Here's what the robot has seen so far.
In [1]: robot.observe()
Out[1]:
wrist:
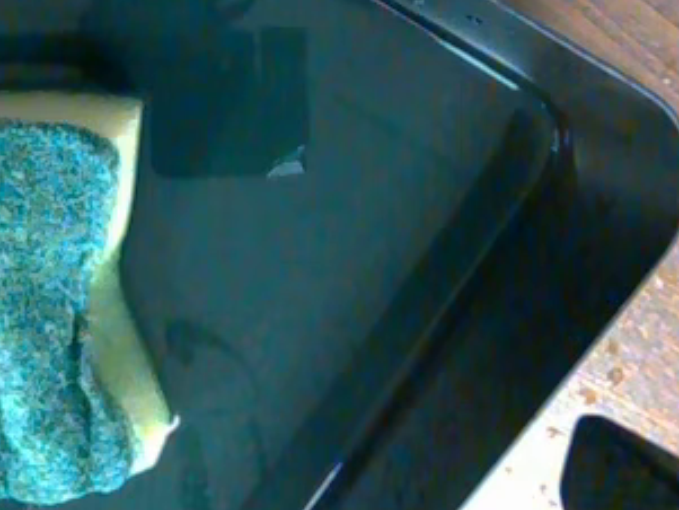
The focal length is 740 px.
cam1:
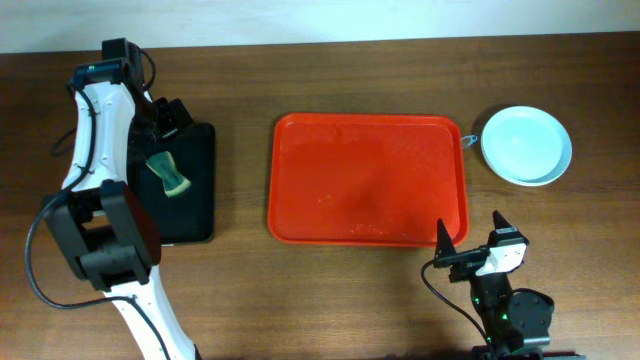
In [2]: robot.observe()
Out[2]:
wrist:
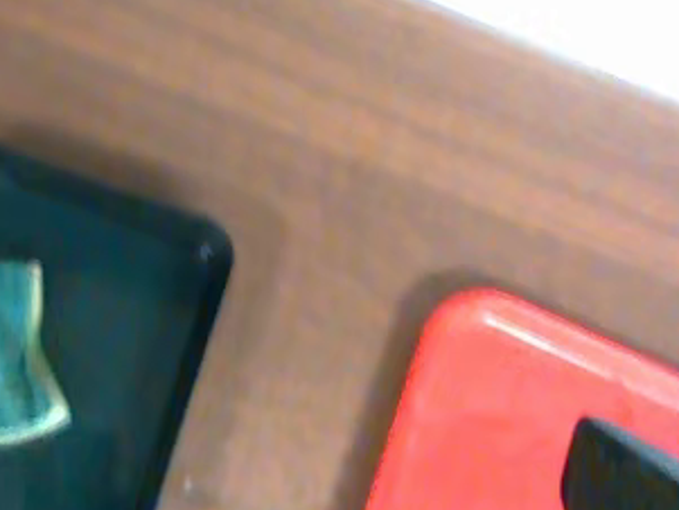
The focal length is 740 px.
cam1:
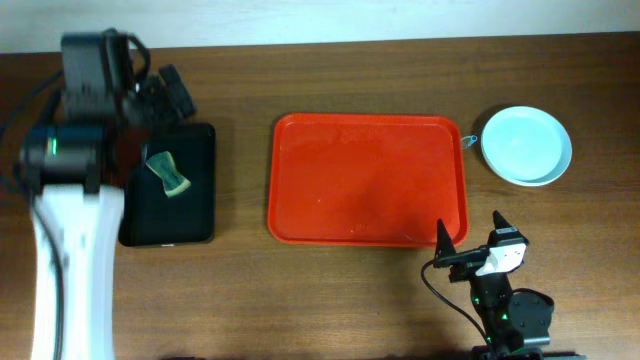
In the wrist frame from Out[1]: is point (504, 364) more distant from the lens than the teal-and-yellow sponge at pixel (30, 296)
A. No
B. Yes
B
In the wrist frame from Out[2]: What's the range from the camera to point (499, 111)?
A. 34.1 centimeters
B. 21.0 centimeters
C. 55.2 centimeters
C
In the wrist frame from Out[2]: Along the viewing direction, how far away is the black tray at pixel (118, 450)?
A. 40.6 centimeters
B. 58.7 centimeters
A
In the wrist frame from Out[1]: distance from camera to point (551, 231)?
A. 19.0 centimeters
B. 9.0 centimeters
A
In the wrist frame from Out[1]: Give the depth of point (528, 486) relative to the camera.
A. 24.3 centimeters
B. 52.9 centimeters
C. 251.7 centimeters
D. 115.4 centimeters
A
